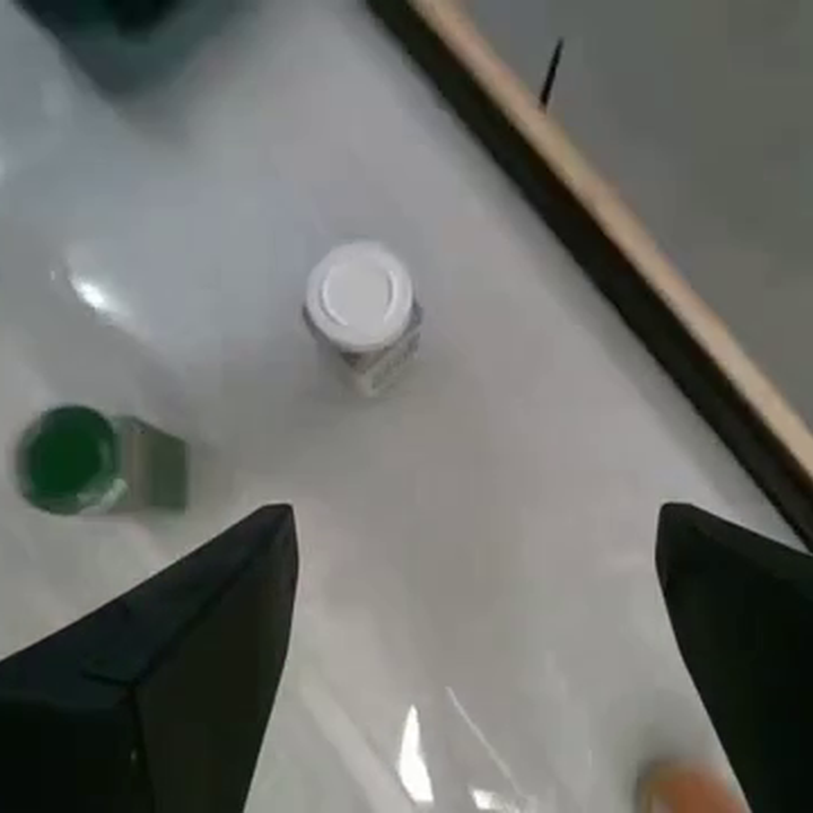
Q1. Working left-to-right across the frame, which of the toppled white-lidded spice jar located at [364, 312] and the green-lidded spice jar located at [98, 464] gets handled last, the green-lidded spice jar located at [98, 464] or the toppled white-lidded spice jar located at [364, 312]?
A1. The toppled white-lidded spice jar.

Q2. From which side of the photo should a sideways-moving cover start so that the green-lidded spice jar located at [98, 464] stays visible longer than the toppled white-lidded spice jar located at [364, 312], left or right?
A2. Right.

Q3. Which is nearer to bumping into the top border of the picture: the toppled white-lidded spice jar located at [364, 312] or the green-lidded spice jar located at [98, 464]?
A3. The toppled white-lidded spice jar.

